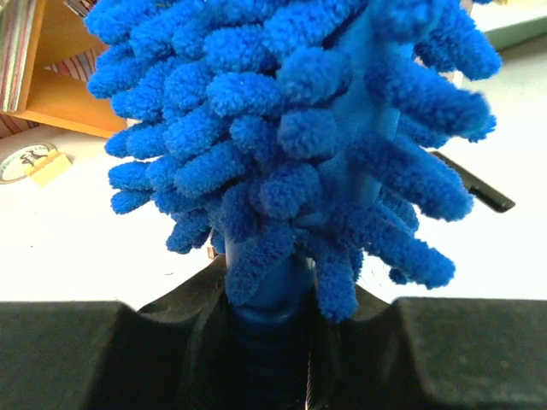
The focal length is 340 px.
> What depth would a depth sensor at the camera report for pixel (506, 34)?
roughly 471 mm
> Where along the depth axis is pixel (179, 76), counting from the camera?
roughly 66 mm
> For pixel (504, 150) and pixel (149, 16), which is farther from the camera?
pixel (504, 150)
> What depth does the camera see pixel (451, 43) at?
roughly 63 mm
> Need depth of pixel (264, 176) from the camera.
roughly 68 mm
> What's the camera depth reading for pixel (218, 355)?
roughly 81 mm
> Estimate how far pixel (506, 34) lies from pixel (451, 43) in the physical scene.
roughly 546 mm
